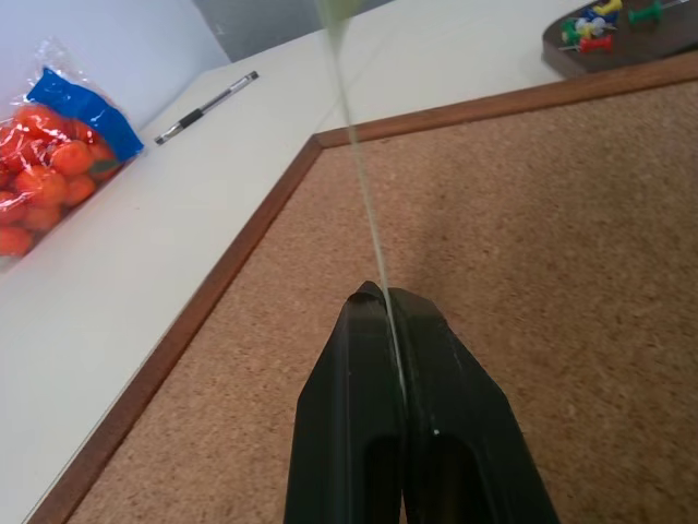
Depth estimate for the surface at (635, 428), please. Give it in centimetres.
9.4
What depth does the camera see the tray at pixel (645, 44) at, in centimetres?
19.4
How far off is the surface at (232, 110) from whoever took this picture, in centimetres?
46.7
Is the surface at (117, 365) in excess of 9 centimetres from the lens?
yes
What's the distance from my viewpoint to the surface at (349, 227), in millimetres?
196
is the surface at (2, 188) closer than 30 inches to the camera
yes
